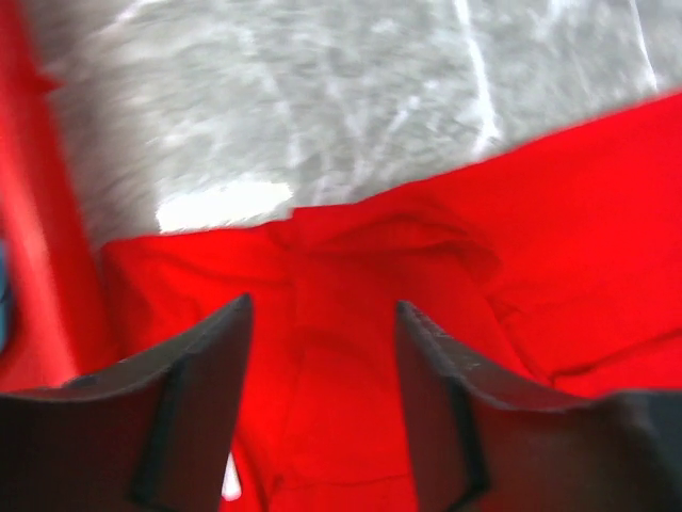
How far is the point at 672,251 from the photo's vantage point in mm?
272

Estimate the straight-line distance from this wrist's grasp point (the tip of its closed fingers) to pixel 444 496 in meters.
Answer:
0.080

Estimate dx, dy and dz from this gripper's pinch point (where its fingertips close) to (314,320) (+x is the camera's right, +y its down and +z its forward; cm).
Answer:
(-0.9, 1.9, 10.1)

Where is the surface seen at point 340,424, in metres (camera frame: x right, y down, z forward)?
(0.001, 0.104, 0.261)

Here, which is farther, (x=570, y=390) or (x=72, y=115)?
(x=570, y=390)

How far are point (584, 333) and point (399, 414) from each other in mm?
135

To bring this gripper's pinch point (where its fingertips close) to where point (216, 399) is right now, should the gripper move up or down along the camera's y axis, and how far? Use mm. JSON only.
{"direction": "down", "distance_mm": 19}

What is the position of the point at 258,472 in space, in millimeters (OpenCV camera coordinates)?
(-51, 134, 260)

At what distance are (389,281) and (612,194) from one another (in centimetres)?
15.3

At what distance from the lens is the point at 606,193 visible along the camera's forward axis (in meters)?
0.261

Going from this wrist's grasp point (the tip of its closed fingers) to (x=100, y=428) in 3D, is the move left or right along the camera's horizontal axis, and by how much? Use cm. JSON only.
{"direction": "left", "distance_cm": 2.7}

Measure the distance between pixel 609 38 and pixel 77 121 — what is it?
1.075 ft

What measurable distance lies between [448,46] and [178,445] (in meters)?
0.257

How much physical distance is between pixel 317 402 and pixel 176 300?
105mm

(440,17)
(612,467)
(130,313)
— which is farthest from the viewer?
(440,17)

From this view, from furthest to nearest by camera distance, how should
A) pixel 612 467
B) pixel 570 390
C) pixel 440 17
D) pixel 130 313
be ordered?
pixel 570 390, pixel 440 17, pixel 130 313, pixel 612 467

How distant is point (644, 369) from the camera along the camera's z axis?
284 mm

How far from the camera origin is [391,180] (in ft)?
0.846

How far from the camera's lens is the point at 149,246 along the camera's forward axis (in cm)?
23.2

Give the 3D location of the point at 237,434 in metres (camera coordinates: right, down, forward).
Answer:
(-0.063, 0.108, 0.254)

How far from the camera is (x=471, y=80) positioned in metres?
0.256

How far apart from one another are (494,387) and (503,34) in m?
0.253

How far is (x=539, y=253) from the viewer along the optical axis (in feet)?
0.858

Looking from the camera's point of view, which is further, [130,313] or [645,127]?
[645,127]

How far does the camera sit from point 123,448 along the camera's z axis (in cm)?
6.3

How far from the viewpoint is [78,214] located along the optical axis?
0.769ft
